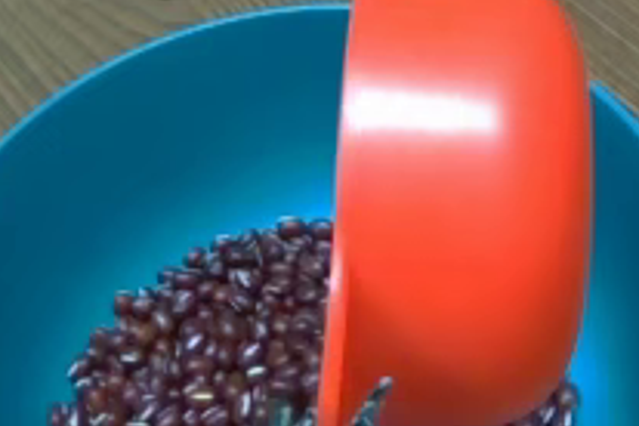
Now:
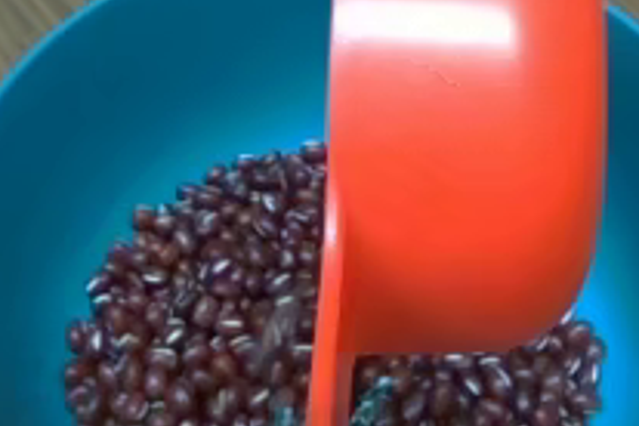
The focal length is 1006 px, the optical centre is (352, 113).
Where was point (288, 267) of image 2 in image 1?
[261, 337]
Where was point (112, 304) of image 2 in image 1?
[92, 386]
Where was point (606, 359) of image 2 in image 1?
[580, 405]
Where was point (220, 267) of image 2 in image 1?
[194, 342]
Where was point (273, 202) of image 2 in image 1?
[248, 277]
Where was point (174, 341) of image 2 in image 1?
[148, 415]
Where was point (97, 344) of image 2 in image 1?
[75, 425]
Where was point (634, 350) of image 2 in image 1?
[605, 391]
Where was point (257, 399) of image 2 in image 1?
out of view
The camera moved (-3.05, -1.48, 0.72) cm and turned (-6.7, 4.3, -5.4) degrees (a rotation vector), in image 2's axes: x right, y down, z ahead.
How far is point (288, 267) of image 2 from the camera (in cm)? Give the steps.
Match in image 1: (261, 337)
Lens distortion: small
With the camera's turn undone = (261, 337) rotated by (6.7, -4.3, 5.4) degrees = (172, 205)
Parallax in x = 172 - 288 = -116 px
Pixels from centre = 172 - 352 = -180 px
Depth = (focal length * move right - pixels from centre * move ahead) / parallax = (1006 * (-3.05) - (-180) * 0.72) / (-116) = (-3068.3 - (-129.6)) / (-116) = -2938.7 / (-116) = 25.3 cm
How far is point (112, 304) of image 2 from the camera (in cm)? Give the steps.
Match in image 1: (92, 386)
Lens distortion: small
With the camera's turn undone = (92, 386) rotated by (6.7, -4.3, 5.4) degrees = (-2, 239)
Parallax in x = -2 - 112 = -114 px
Pixels from centre = -2 - 352 = -354 px
Depth = (focal length * move right - pixels from centre * move ahead) / parallax = (1006 * (-3.05) - (-354) * 0.72) / (-114) = (-3068.3 - (-254.88)) / (-114) = -2813.42 / (-114) = 24.7 cm
